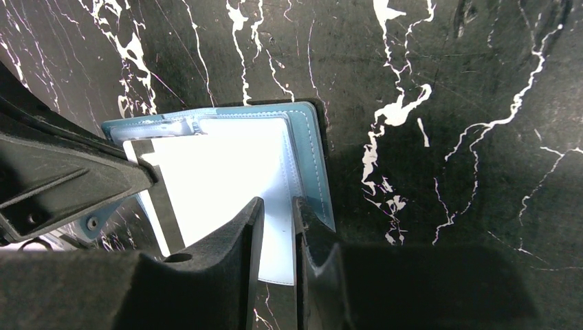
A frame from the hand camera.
How far to the left or right of where the gripper is pointing is the white credit card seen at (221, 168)? Probably 3.0 cm to the left.
How deep is the white credit card relative to the fingertips, in the gripper's pointing direction? The white credit card: 2.3 cm.
